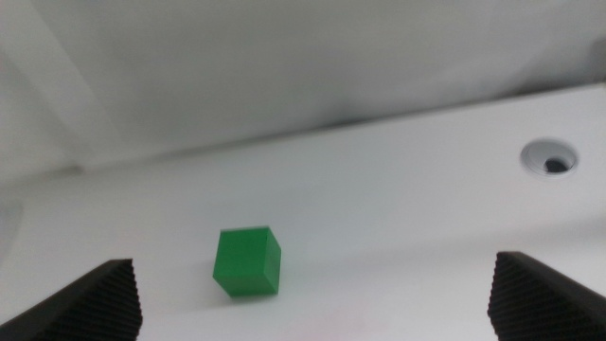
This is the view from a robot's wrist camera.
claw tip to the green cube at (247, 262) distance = 28.7 centimetres
